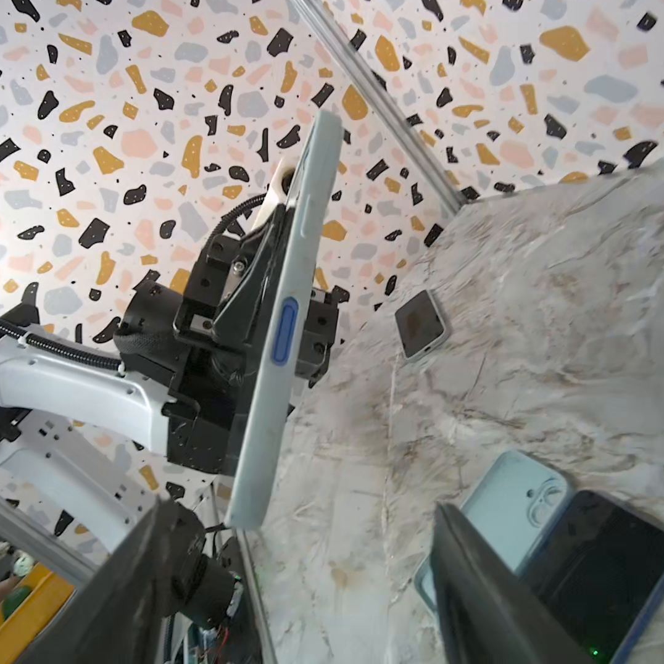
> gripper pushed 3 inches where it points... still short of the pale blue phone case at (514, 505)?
Yes.
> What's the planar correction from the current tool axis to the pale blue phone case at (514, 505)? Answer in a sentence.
The alignment correction needed for the pale blue phone case at (514, 505) in gripper coordinates is 188 millimetres to the right and 232 millimetres down.
